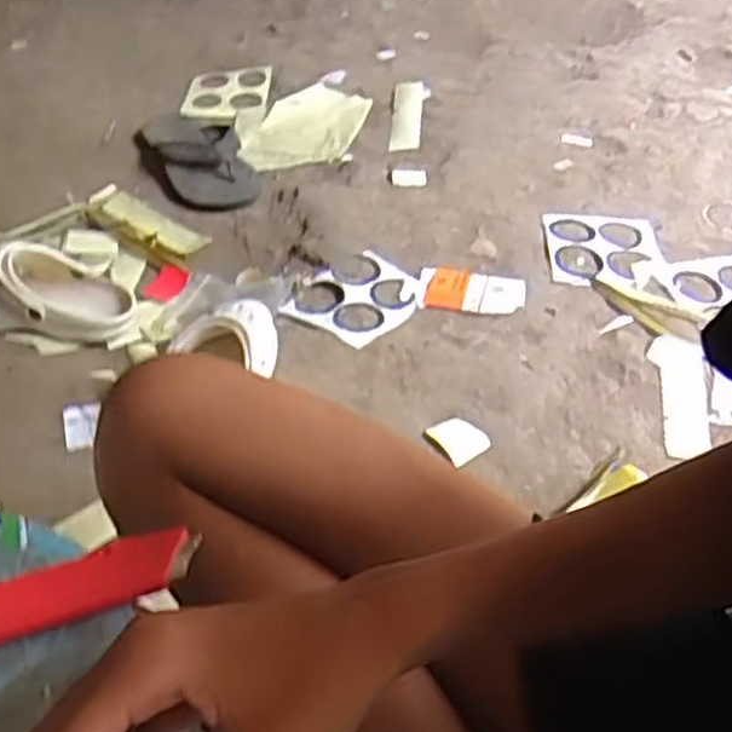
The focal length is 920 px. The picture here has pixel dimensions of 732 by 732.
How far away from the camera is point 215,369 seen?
55.9 cm

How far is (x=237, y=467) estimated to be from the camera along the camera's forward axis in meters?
0.526

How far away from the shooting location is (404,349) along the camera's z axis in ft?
3.195

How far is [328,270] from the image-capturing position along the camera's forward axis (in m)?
1.072

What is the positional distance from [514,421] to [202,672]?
0.613 meters

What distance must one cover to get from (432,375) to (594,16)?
39.99 inches

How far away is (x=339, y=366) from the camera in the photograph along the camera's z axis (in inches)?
37.27

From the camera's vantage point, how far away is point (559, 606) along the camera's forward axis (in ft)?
1.241

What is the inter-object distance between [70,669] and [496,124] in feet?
3.543

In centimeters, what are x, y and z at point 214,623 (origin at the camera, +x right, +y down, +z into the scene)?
(-5.3, 9.1, 32.0)

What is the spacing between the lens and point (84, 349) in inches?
39.48

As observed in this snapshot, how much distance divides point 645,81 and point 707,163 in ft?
0.710

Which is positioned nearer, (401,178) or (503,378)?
(503,378)

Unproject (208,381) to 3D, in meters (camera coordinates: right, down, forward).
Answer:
(-0.094, 0.009, 0.547)

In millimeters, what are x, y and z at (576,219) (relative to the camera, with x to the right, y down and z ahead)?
(259, -180, 1151)

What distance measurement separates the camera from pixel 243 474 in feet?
1.725

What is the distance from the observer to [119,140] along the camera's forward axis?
1.347 metres

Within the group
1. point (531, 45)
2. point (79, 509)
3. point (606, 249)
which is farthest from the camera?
point (531, 45)

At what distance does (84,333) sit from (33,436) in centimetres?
16.0

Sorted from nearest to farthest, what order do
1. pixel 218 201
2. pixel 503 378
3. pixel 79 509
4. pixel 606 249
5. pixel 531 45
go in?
pixel 79 509
pixel 503 378
pixel 606 249
pixel 218 201
pixel 531 45

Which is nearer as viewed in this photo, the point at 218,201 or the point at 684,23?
the point at 218,201

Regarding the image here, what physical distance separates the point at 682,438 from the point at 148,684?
28.41 inches

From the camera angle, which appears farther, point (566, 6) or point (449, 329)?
point (566, 6)
